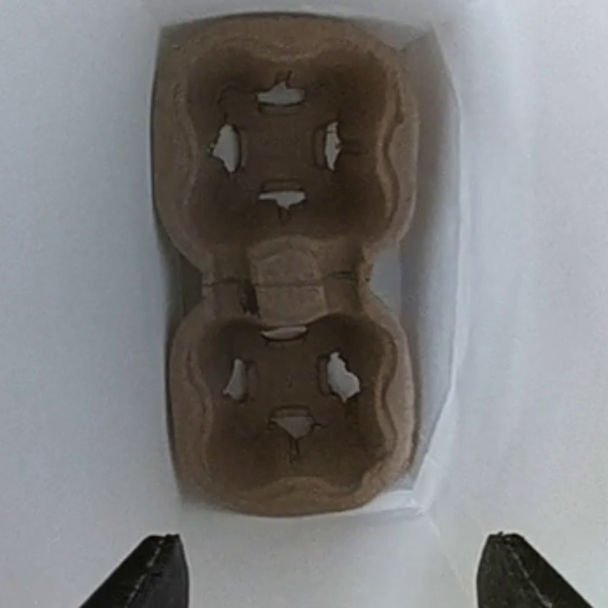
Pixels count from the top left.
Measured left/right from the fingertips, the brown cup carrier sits 2.0 cm left.
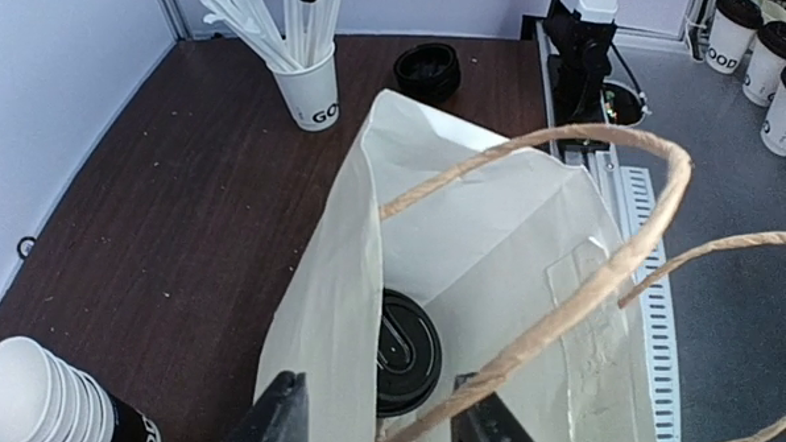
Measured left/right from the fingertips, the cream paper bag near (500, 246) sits 8.5 cm right.
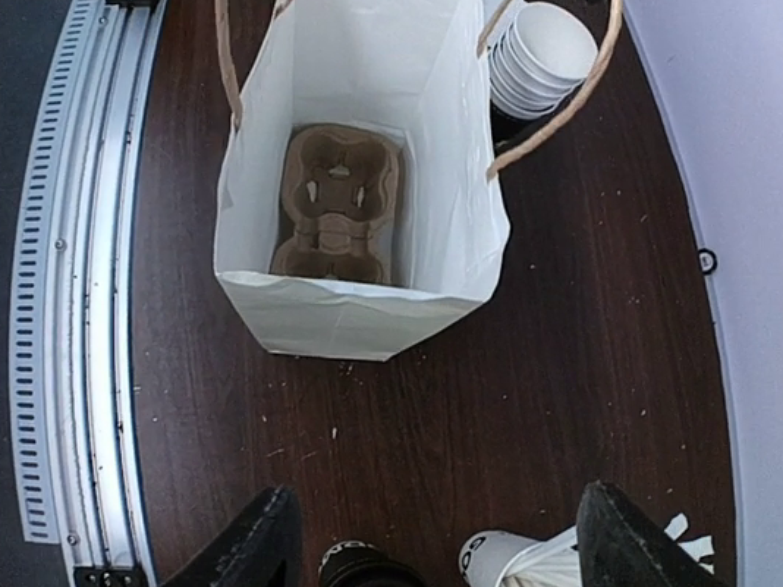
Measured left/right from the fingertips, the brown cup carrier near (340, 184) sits 8.3 cm left.
